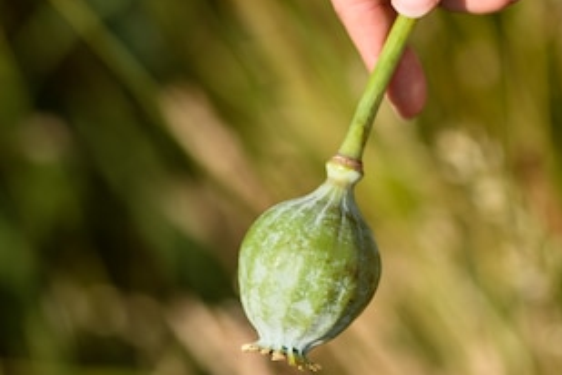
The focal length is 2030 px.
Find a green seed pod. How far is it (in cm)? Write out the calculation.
Location: (308, 268)
Edge pixels: (275, 359), (350, 161)
Apparent span = sqrt((350 - 275)^2 + (359 - 161)^2) = 212 px
Actual span ≈ 6.1 cm
Distance from the camera = focal length * actual span / apparent span = 2030 * 6.1 / 212 = 58.4 cm
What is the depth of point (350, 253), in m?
0.585
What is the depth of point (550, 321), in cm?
81.9
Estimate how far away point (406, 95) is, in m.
0.715
